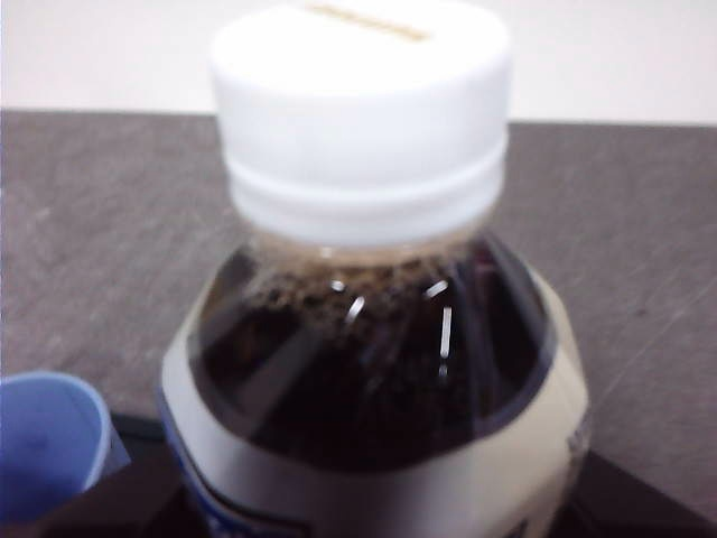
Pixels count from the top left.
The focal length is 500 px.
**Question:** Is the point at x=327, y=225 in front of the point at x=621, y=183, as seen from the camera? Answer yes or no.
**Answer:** yes

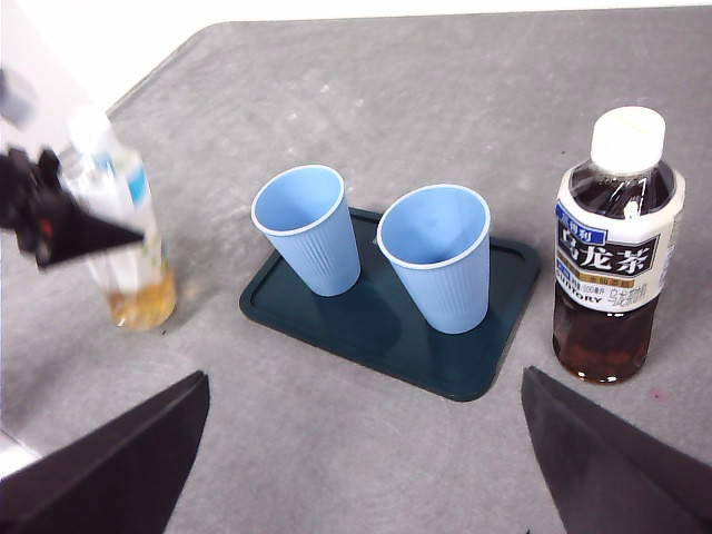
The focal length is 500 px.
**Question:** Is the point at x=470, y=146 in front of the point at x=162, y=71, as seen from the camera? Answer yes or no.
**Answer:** yes

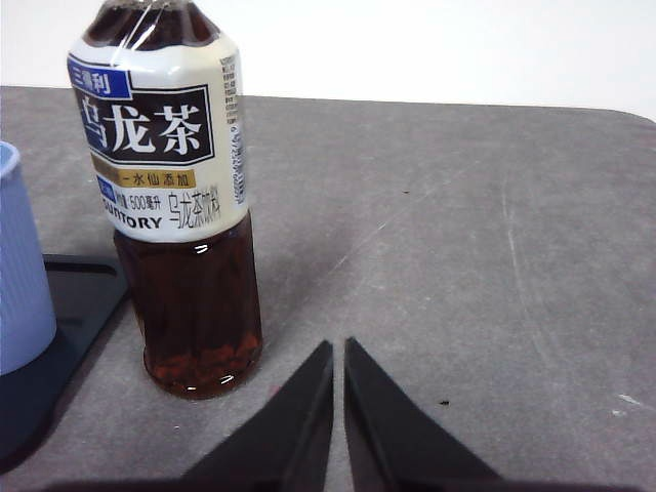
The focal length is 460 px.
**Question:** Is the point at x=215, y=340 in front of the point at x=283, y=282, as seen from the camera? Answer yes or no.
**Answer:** yes

